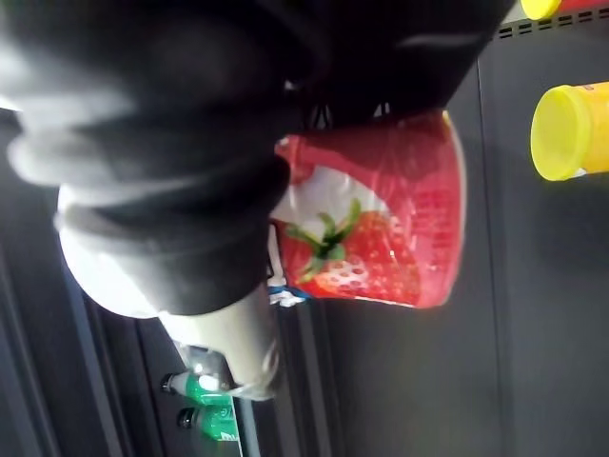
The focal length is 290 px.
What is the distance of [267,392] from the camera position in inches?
3.88

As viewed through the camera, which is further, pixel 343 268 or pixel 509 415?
pixel 509 415

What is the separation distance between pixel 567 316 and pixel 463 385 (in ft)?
0.642

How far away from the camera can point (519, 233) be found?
42.8 centimetres

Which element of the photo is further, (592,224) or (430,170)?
(592,224)

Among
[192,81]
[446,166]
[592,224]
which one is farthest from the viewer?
[592,224]

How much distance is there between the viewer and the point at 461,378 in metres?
0.501

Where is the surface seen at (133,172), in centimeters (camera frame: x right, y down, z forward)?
(-3.0, -1.2, 5.3)

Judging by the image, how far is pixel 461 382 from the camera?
502 millimetres

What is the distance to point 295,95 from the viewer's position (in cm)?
6.5

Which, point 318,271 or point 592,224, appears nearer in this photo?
point 318,271

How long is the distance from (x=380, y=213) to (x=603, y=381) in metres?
0.548

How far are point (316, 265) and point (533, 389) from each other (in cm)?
53.8

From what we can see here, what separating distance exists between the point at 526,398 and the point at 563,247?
238 mm

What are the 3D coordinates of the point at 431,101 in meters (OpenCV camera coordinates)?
(0.039, -0.040, 0.084)

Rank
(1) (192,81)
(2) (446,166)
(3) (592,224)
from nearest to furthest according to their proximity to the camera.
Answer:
1. (1) (192,81)
2. (2) (446,166)
3. (3) (592,224)

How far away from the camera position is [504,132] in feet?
1.392

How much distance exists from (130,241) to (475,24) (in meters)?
0.087

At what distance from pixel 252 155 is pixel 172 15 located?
0.025 m

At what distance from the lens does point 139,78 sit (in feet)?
0.140

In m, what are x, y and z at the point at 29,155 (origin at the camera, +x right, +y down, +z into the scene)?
(-0.051, -0.016, 0.054)

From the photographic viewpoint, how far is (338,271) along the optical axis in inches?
3.56

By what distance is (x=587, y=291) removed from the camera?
0.392 meters
